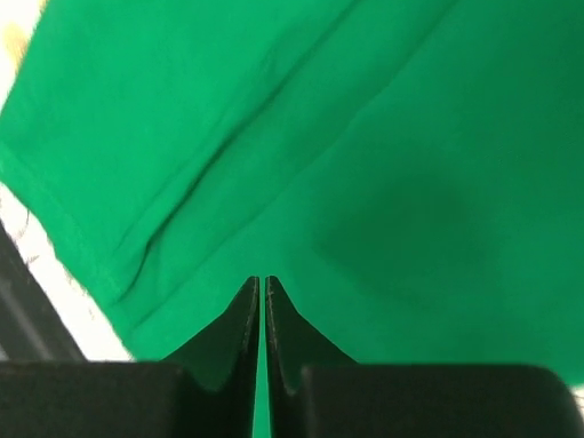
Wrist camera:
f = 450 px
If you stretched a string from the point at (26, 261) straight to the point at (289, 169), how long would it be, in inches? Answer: 8.8 inches
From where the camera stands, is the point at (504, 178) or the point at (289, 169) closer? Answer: The point at (504, 178)
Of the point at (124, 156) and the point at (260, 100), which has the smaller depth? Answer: The point at (260, 100)
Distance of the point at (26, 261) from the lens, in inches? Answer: 11.5 inches
